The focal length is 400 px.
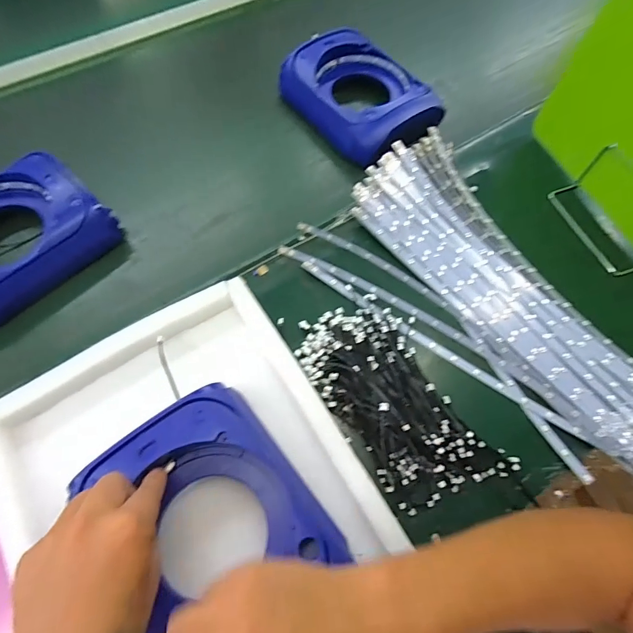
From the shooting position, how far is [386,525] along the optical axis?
13.71 inches

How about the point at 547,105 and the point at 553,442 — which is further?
the point at 547,105

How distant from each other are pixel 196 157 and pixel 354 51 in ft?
1.513

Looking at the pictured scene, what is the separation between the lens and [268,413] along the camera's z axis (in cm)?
40.0

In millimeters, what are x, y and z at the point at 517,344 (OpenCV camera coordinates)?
(228, 32, 450)

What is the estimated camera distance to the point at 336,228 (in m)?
0.549

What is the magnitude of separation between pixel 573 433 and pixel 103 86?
0.987 metres

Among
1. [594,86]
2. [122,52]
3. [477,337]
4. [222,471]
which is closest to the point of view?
[222,471]

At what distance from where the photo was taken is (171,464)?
0.351 metres

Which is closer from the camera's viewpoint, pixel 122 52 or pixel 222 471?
pixel 222 471

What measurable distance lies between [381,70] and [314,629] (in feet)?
2.344

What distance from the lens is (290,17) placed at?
2.810 ft

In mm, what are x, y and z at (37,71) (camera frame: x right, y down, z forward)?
(-509, -446, 724)

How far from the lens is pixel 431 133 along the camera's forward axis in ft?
1.809

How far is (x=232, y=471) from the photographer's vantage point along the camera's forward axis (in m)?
0.364

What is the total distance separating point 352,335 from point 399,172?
8.97 inches

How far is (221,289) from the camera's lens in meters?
0.447

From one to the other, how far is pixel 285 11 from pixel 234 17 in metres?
0.112

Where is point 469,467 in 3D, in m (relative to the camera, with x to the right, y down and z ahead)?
(0.155, 0.153, 0.402)

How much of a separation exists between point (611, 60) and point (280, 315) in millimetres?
516

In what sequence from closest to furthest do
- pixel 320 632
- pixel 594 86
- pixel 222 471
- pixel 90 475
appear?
pixel 320 632 < pixel 90 475 < pixel 222 471 < pixel 594 86

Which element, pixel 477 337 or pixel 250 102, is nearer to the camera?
pixel 477 337

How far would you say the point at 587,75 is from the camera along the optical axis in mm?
524
